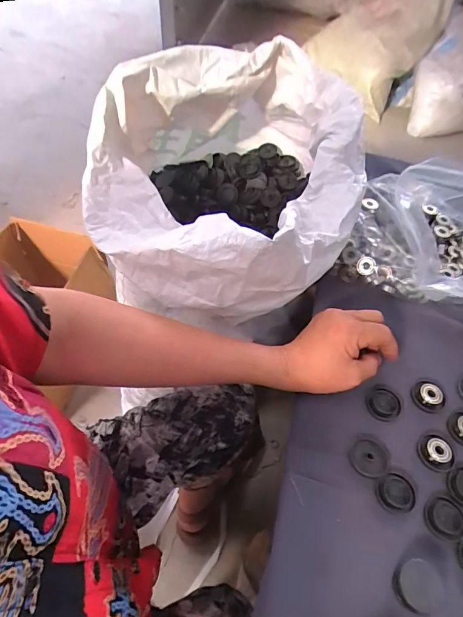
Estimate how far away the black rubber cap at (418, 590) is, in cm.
29.0
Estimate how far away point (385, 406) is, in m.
0.377
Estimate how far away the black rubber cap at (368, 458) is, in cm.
35.0
